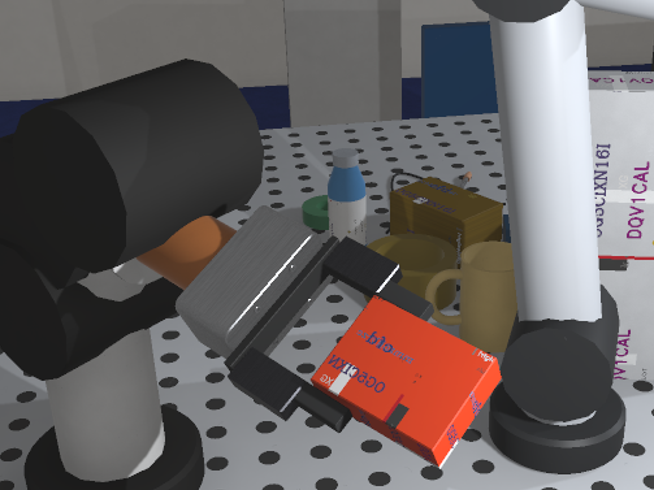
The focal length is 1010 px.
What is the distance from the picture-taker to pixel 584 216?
766 mm

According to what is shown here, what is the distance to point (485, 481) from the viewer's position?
2.730 feet

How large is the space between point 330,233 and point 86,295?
52.5 cm

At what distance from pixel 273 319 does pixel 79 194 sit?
0.140 metres

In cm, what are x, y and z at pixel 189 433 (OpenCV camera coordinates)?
(-11.6, 15.9, 85.3)

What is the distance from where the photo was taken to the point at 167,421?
0.870 meters

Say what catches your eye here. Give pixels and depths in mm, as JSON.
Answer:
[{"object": "box", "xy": [445, 213], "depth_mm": 1137}, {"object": "mug", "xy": [481, 295], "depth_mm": 984}, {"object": "bottle", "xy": [347, 198], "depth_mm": 1166}]

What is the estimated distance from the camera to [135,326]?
0.757m

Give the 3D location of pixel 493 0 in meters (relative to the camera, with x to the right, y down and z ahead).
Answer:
(0.114, -0.167, 0.688)

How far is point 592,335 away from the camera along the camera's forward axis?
0.785 meters

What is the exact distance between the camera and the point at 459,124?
5.318 ft

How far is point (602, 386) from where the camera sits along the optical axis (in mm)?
793

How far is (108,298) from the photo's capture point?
2.363 feet

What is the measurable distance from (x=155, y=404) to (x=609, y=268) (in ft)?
1.374

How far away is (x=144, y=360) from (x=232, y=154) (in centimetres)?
21.3
